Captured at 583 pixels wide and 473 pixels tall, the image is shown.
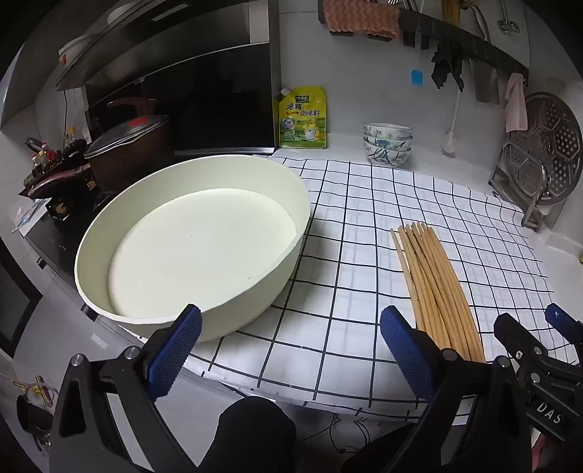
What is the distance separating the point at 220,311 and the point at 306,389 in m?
0.095

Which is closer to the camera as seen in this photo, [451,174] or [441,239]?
[441,239]

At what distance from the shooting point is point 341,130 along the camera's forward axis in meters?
0.538

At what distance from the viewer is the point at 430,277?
0.773 feet

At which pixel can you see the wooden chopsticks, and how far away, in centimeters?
(435,287), 22.2 centimeters

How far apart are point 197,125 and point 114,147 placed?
338 mm

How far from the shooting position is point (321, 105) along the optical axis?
0.495 metres

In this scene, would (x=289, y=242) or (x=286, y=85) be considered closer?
(x=289, y=242)

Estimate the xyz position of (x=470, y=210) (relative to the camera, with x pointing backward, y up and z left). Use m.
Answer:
(-0.350, 0.069, -0.375)

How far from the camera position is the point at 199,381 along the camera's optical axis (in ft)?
2.454

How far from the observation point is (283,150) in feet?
1.809

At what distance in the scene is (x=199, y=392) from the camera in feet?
2.331

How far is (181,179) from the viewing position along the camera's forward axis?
326mm

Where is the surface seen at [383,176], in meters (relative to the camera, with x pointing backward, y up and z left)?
(-0.412, 0.137, -0.186)

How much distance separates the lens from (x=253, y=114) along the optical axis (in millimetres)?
488

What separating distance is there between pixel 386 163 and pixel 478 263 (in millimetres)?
293

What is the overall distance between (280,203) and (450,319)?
265mm

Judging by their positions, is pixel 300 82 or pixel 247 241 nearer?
pixel 247 241
